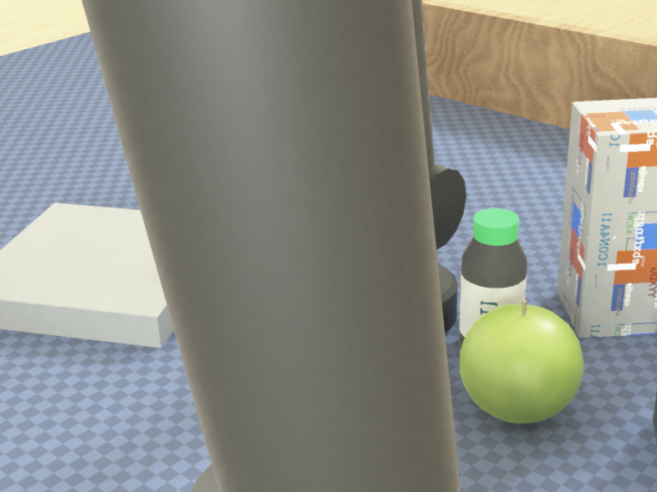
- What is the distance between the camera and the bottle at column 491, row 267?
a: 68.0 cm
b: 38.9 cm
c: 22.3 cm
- a
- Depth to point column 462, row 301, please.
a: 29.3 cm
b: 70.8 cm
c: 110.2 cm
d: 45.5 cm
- b
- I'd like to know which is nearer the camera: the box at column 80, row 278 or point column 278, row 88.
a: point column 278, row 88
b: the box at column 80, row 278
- a
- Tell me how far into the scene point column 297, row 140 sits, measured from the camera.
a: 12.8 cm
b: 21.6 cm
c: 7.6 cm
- b
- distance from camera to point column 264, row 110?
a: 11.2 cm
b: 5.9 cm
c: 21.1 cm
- c
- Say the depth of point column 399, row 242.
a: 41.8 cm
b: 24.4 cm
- b
